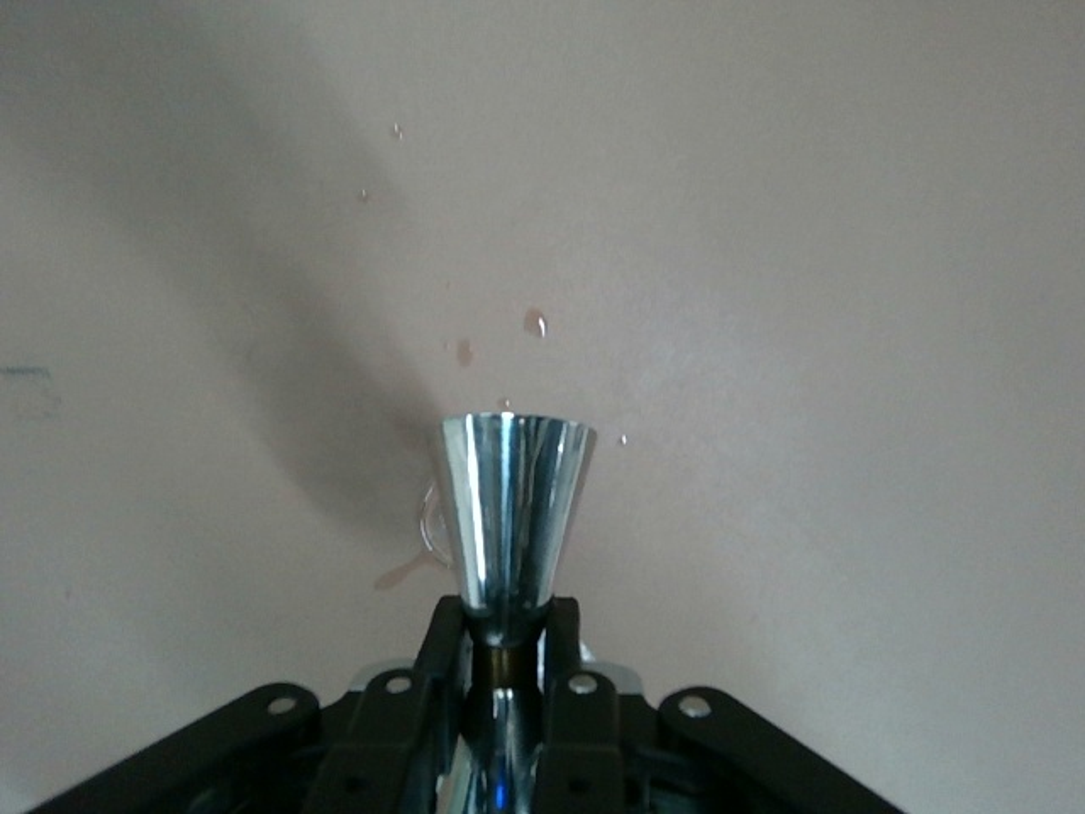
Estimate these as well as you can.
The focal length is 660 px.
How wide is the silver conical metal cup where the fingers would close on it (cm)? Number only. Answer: 2.7
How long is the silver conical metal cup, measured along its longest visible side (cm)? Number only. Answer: 4.5
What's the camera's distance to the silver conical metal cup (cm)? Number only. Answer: 14.1
